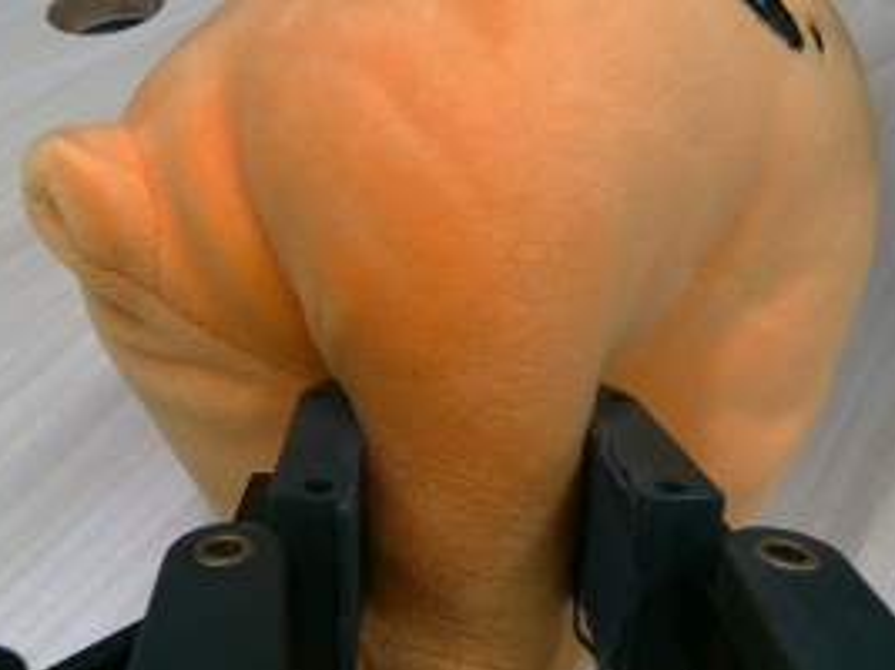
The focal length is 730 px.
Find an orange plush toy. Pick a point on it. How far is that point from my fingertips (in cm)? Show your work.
Where the fingertips would meet: pixel (464, 415), depth ≈ 11.2 cm
Orange plush toy: pixel (470, 206), depth ≈ 7.5 cm
Forward = object depth − fingertip depth = 7.5 − 11.2 = -3.7 cm
Right of the fingertips ≈ -0.2 cm
Down from the fingertips ≈ -2.2 cm
Straight-line distance = √(forward² + right² + down²) = √((-3.7)² + (-0.2)² + (-2.2)²) = 4.3 cm
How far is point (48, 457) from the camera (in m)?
0.177
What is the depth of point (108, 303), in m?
0.100
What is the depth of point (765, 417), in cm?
10.4
